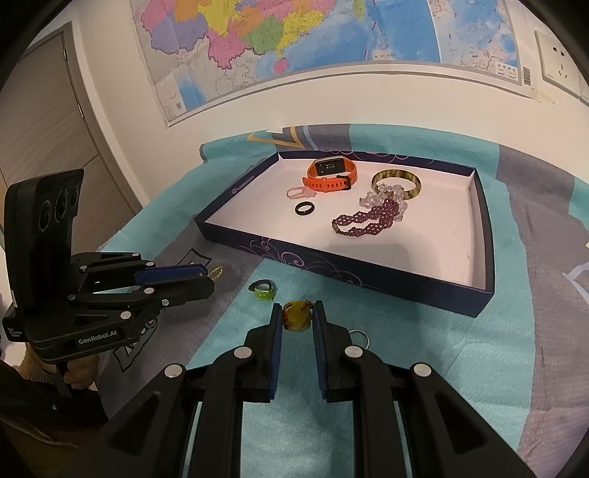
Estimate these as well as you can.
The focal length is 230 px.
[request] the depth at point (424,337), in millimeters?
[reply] Around 125 mm
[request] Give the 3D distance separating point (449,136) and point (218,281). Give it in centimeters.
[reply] Around 37 cm
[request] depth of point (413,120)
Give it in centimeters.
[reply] Around 27 cm
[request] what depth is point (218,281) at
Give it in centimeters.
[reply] Around 21 cm
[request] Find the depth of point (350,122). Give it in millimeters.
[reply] Around 336 mm
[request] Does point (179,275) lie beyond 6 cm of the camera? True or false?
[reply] True
